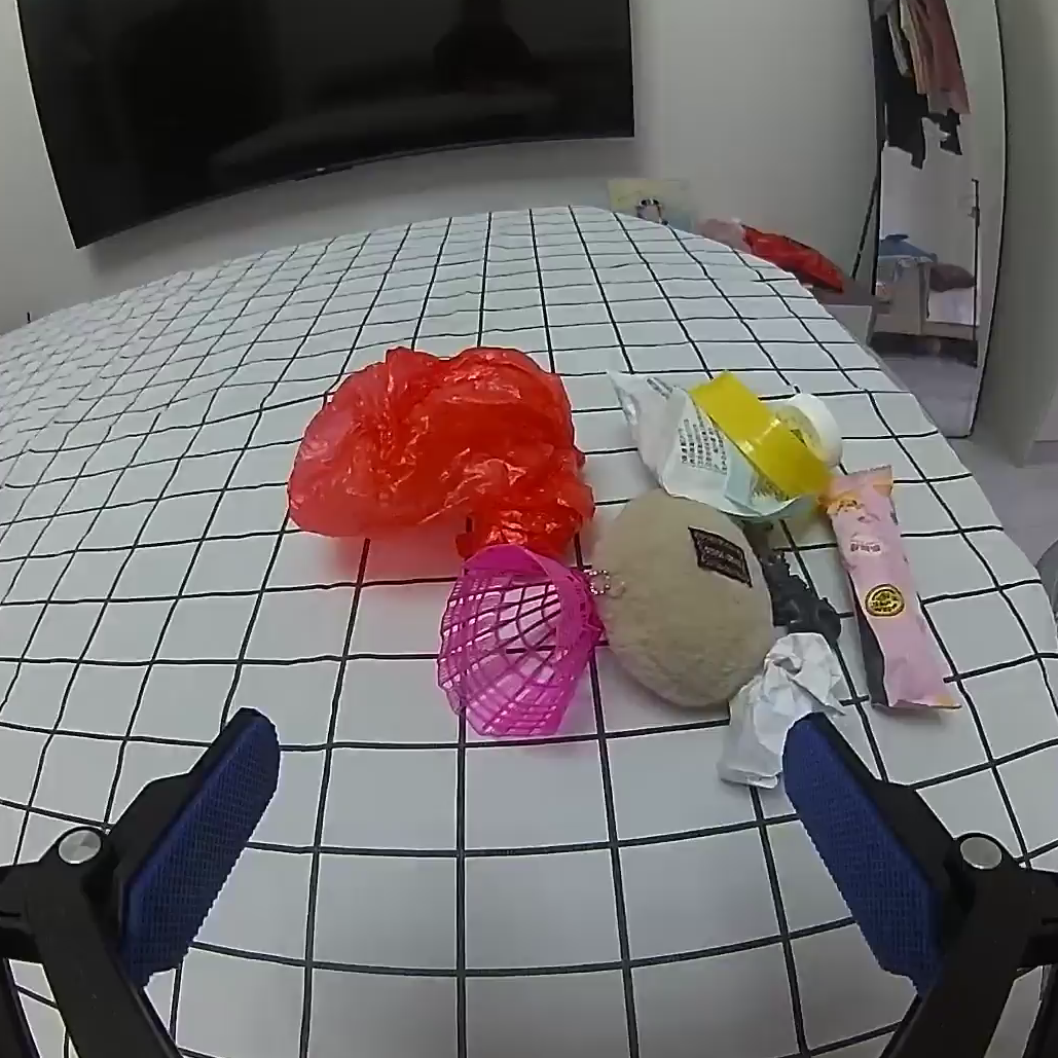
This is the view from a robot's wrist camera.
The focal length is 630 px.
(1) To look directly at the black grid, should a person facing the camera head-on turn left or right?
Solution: right
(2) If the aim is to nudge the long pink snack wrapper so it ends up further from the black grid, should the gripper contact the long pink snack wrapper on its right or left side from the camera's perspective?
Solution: left
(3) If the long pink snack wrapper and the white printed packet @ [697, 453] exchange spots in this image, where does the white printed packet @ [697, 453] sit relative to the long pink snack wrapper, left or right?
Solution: right
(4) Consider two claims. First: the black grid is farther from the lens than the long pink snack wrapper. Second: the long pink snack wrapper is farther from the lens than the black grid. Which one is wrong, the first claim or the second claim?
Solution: the second claim
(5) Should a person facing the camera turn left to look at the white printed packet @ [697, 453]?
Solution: yes
